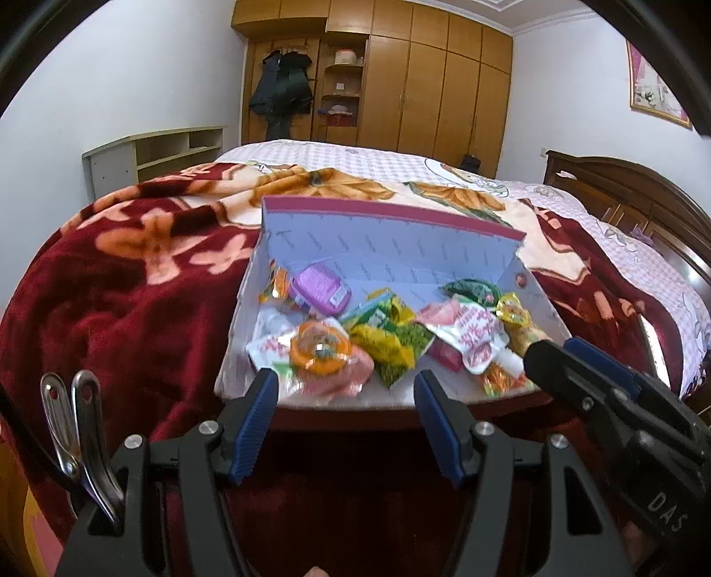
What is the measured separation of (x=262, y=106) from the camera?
2.442 m

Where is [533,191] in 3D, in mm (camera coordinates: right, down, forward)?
(1057, -626, 1145)

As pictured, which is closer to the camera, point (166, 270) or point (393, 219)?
point (393, 219)

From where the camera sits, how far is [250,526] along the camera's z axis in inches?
4.61

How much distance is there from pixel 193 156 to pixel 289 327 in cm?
185.7

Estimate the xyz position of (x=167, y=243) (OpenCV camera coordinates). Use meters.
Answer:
(-0.234, -0.081, 0.300)

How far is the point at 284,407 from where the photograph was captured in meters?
0.134

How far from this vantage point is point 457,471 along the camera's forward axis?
63mm

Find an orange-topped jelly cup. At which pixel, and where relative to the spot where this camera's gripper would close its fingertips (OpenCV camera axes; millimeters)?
(319,351), offset (-14, -7, 29)

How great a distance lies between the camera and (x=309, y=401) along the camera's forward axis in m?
0.151

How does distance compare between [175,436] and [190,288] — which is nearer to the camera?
[175,436]

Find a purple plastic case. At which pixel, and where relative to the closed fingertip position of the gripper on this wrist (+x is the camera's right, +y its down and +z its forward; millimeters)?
[321,290], offset (-18, -46, 90)

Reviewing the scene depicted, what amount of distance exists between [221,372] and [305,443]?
7.5 cm

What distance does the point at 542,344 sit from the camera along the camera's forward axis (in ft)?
0.293

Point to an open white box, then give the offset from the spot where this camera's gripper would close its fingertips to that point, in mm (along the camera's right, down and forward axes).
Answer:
(391, 262), offset (50, -78, 148)

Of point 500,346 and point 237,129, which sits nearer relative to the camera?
point 500,346

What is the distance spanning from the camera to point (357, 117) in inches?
89.92

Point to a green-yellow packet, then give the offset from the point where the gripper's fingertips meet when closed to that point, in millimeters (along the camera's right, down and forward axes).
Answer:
(393,349), offset (33, -5, 43)

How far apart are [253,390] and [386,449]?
0.398 ft

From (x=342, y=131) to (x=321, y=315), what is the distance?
2.938 meters

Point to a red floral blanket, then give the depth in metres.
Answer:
(133, 275), 0.242 metres

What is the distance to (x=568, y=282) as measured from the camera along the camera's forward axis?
0.394 metres
